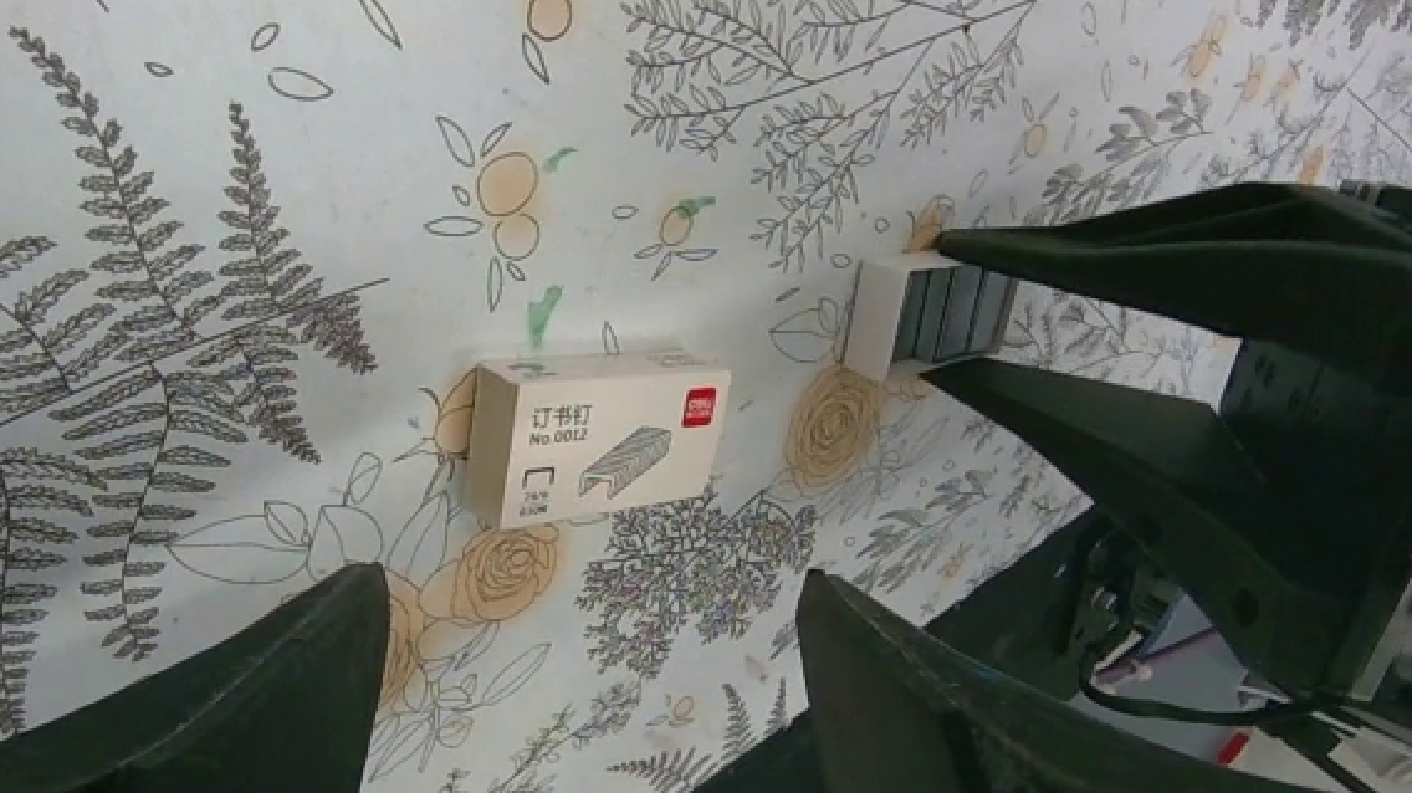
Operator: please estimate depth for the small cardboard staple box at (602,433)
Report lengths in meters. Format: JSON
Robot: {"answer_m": 0.193}
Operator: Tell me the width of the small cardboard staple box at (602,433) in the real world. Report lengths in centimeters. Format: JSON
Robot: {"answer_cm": 3.2}
